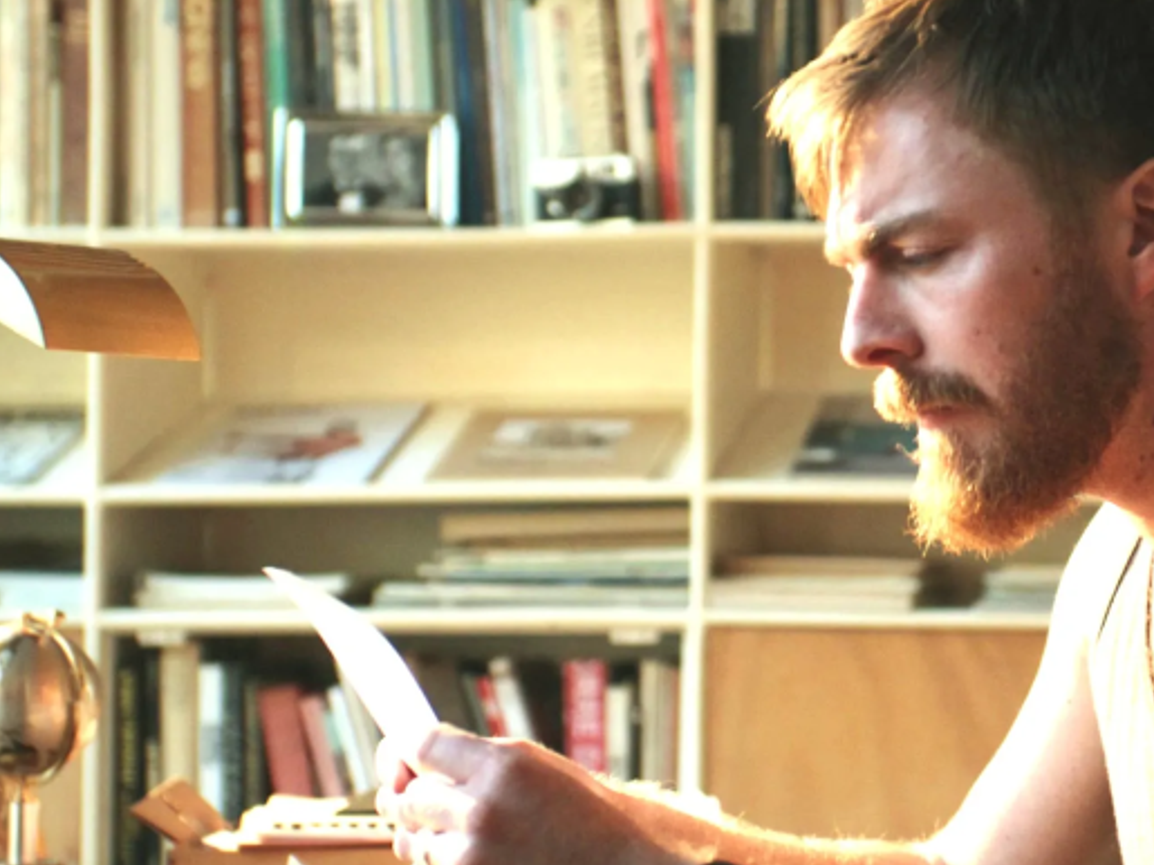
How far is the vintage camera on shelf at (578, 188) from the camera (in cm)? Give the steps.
Edges: (530, 191), (641, 186)
Physical size ≈ 14.2 cm
Size in the image = √((641 - 530)² + (191 - 186)²) = 111 px
Focal length ≈ 2390 px
Depth = focal length × physical size / size in the image = 2390 × 14.2 / 111 = 305.7 cm
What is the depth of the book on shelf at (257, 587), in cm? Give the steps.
Edges: (135, 590), (355, 590)
Physical size ≈ 28.6 cm
Size in the image = 355 - 135 = 220 px
Depth = focal length × physical size / size in the image = 2390 × 28.6 / 220 = 310.7 cm
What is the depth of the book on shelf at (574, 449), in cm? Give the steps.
Edges: (452, 445), (681, 444)
Physical size ≈ 30.3 cm
Size in the image = √((681 - 452)² + (445 - 444)²) = 229 px
Depth = focal length × physical size / size in the image = 2390 × 30.3 / 229 = 316.2 cm
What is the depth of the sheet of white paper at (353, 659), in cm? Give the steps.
Edges: (278, 567), (412, 751)
Physical size ≈ 12.4 cm
Size in the image = √((412 - 278)² + (751 - 567)²) = 228 px
Depth = focal length × physical size / size in the image = 2390 × 12.4 / 228 = 130.0 cm
